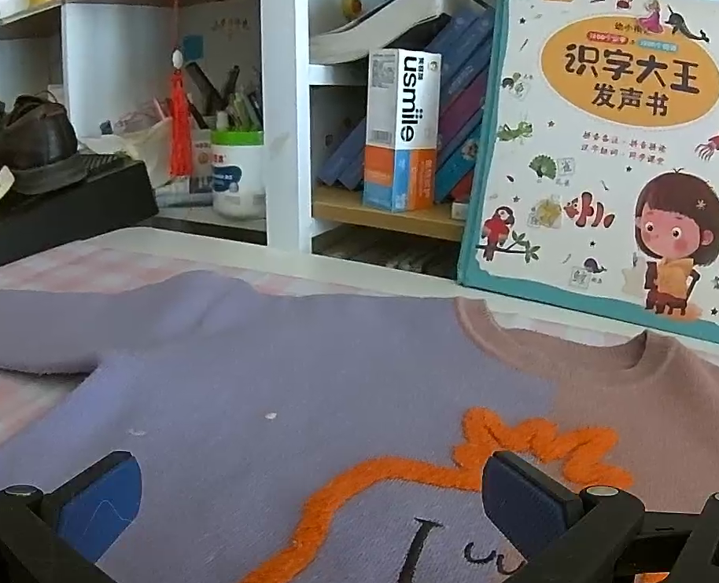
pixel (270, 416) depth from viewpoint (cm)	26.3
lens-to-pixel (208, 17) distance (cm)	86.0
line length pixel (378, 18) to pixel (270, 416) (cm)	37.9
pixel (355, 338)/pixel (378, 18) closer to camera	pixel (355, 338)
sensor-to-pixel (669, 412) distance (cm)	27.0
